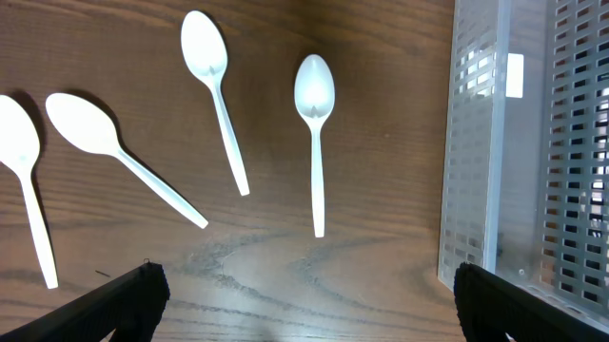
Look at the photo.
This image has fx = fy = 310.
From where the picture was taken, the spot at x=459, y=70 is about 12 in away.
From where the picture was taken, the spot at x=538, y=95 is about 13 in away.
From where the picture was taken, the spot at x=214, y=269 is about 11 in away.
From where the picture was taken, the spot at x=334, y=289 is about 12 in away.
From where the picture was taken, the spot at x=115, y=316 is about 3 in away.
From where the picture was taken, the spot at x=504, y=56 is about 9 in away.
